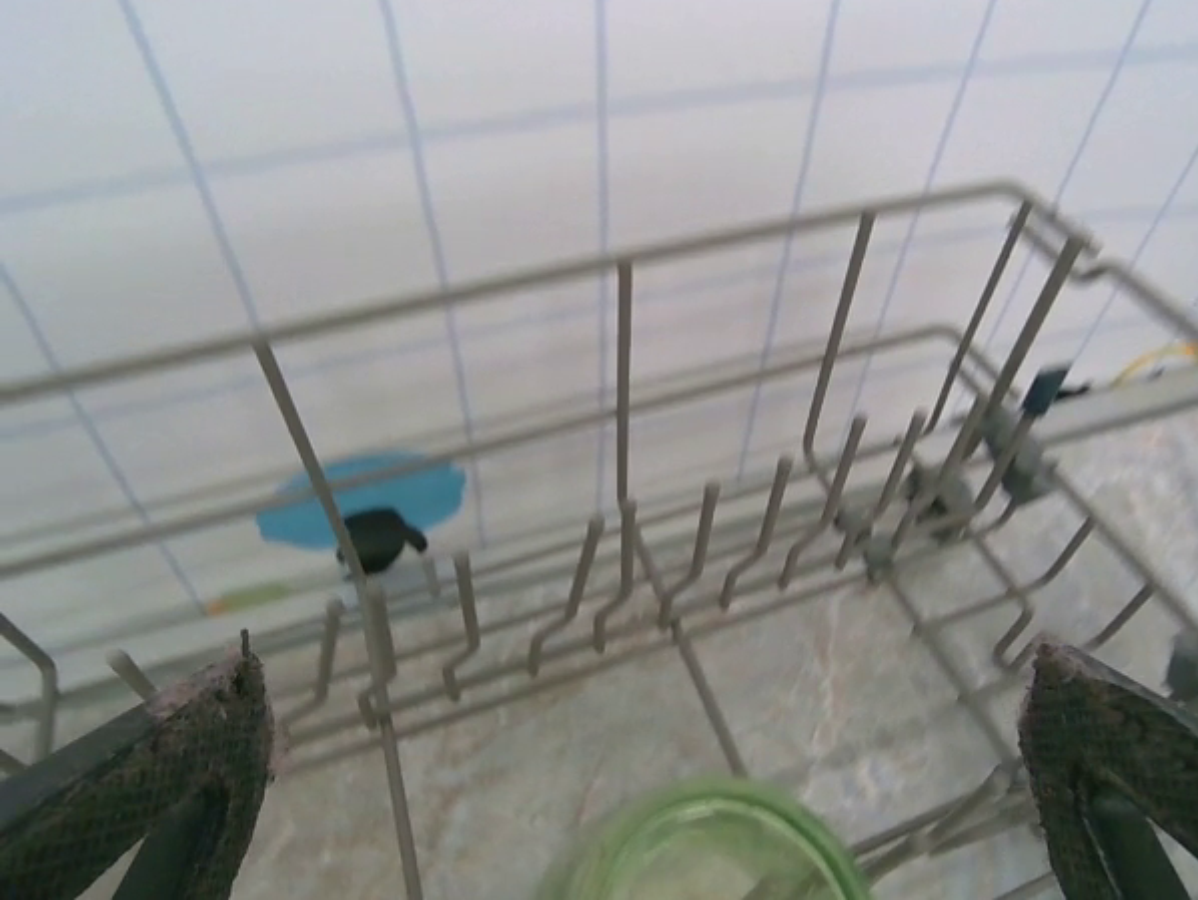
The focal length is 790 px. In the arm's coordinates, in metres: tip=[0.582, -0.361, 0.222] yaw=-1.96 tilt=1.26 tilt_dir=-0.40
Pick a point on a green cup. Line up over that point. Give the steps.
Green cup: at (718, 838)
Spot straight below the gripper: (631, 879)
Offset right in the picture ≈ 0.017 m
Offset up in the picture ≈ 0.008 m
Picture right, in the arm's axes = (cos(yaw), sin(yaw)) = (cos(-1.96), sin(-1.96)) = (-0.379, -0.925)
Picture up, in the arm's axes = (-sin(yaw), cos(yaw)) = (0.925, -0.379)
Move = offset right × picture right + offset up × picture up = 0.017 × (-0.379, -0.925) + 0.008 × (0.925, -0.379) = (0.001, -0.019) m
New position = tip + move = (0.582, -0.361) + (0.001, -0.019) = (0.583, -0.380) m
Distance to move = √(0.001² + (-0.019)²) = 0.019 m
Lined up before the move (within 0.02 m)? 0.019 < 0.02, so yes
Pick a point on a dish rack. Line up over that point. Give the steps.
Dish rack: at (630, 584)
Spot straight below the gripper: (631, 879)
Offset right in the picture ≈ 0.002 m
Offset up in the picture ≈ 0.151 m
Picture right, in the arm's axes = (cos(yaw), sin(yaw)) = (cos(-1.96), sin(-1.96)) = (-0.379, -0.925)
Picture up, in the arm's axes = (-sin(yaw), cos(yaw)) = (0.925, -0.379)
Move = offset right × picture right + offset up × picture up = 0.002 × (-0.379, -0.925) + 0.151 × (0.925, -0.379) = (0.139, -0.059) m
New position = tip + move = (0.582, -0.361) + (0.139, -0.059) = (0.721, -0.420) m
Distance to move = √(0.139² + (-0.059)²) = 0.151 m
Lined up before the move (within 0.02 m)? 0.151 ≥ 0.02, so no
